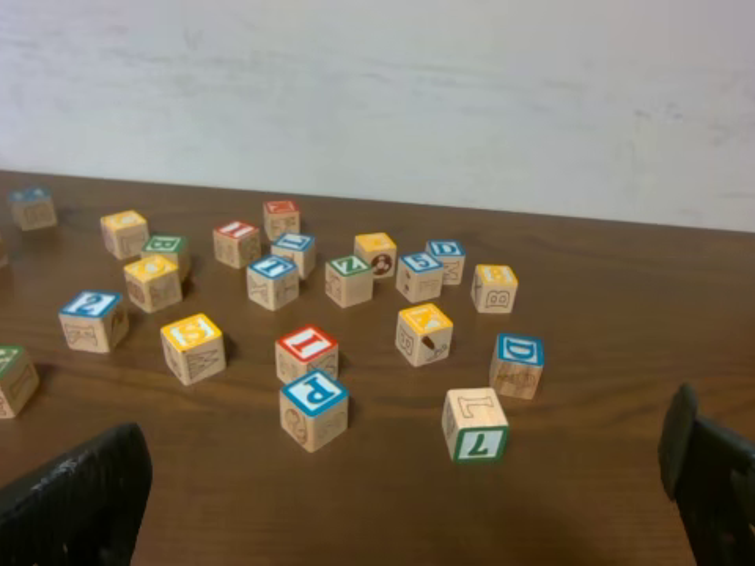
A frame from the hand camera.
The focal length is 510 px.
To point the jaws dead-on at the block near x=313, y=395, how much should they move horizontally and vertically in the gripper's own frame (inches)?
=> 2.0 inches to the left; 4.3 inches down.
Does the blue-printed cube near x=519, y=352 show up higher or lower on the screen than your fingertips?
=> Higher.
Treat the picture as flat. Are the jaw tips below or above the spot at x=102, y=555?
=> Above.
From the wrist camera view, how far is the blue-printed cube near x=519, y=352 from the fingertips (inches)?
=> 10.3 inches.
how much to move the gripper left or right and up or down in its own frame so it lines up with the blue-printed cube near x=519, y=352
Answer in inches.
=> 3.1 inches to the right; 4.6 inches down.
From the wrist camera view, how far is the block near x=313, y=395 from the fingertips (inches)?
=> 8.1 inches.
